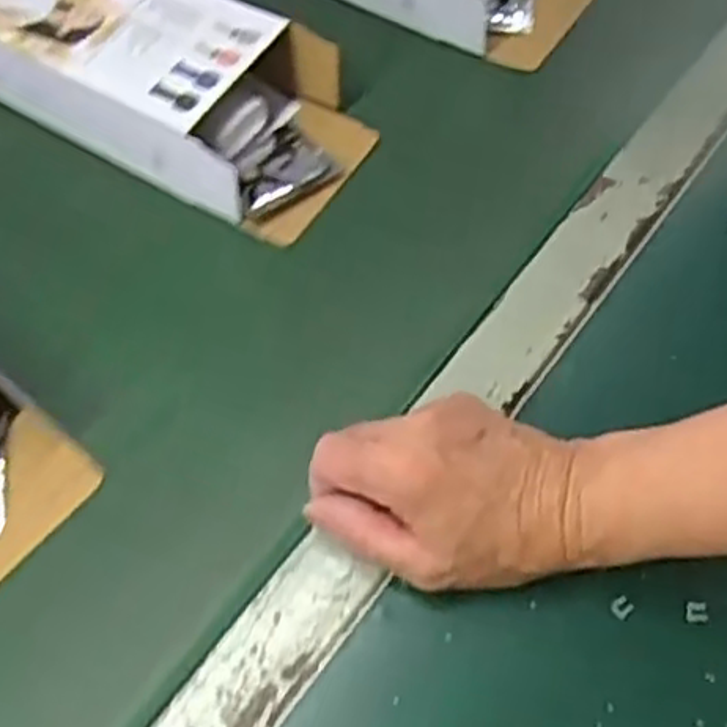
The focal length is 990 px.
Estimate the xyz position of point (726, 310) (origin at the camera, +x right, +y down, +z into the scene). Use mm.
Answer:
(179, -26, 478)

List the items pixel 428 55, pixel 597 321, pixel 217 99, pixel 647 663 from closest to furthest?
pixel 647 663 < pixel 597 321 < pixel 217 99 < pixel 428 55

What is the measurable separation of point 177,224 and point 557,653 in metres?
0.305

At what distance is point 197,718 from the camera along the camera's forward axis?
1.385 feet

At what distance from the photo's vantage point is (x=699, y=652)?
40.6 centimetres

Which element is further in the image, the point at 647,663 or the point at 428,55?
the point at 428,55

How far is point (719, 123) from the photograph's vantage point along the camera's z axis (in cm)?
54.5

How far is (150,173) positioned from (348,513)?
25.2 centimetres

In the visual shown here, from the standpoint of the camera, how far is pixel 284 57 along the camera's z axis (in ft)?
1.882

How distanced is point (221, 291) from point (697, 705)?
0.319 metres

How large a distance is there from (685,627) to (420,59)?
36.0 centimetres

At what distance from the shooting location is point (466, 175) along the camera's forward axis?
0.583 metres

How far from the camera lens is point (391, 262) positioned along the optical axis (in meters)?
0.568

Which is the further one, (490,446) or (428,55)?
(428,55)

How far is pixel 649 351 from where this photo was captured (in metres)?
0.470

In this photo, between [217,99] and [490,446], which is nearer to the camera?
[490,446]

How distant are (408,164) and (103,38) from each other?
188mm

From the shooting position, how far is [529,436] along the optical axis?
16.55 inches

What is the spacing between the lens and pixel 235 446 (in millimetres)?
599

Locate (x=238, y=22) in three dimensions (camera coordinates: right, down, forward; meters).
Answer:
(-0.072, -0.196, 0.555)

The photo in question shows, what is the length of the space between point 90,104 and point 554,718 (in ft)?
1.309

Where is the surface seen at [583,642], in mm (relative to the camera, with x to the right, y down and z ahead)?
(90, 113, 413)

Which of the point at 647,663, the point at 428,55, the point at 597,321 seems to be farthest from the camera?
the point at 428,55
